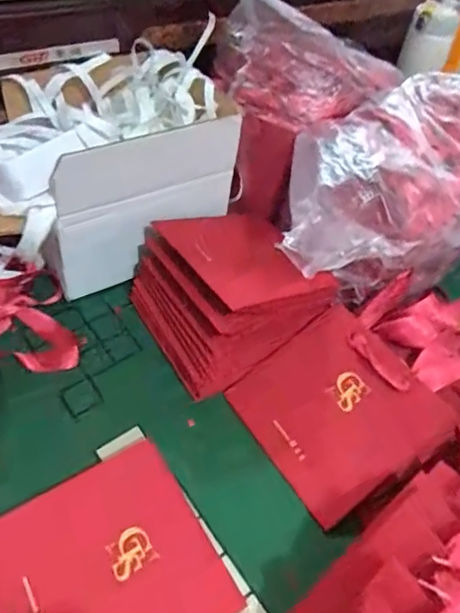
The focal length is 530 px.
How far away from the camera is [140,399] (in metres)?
0.487

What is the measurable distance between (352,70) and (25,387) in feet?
1.471

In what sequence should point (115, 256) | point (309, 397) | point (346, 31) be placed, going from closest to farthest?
point (309, 397) → point (115, 256) → point (346, 31)

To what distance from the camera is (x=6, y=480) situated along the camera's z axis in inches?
16.72

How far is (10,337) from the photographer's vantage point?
50.9 cm

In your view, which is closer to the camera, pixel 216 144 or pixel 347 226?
pixel 347 226

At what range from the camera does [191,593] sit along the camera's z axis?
388 millimetres

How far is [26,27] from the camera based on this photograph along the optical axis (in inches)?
19.05

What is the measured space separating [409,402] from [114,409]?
25.2 centimetres

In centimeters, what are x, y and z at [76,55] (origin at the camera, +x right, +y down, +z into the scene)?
(-15.4, -25.1, 50.3)

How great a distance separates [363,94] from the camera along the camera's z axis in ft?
1.812

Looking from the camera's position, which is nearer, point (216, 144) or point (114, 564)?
point (114, 564)

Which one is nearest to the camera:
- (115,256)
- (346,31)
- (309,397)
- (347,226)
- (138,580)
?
(138,580)

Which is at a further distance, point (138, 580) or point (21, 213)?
point (21, 213)

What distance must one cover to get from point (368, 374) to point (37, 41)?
0.452 metres

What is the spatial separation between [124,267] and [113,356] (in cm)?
12.3

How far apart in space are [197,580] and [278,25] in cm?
48.2

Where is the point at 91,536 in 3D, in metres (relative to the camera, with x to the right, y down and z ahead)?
(-0.099, 0.162, 0.400)

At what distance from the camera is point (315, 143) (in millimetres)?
468

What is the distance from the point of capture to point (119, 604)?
382 millimetres

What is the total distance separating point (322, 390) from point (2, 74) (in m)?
0.419

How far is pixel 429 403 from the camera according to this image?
452 mm

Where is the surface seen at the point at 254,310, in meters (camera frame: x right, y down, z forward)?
(0.021, 0.003, 0.450)
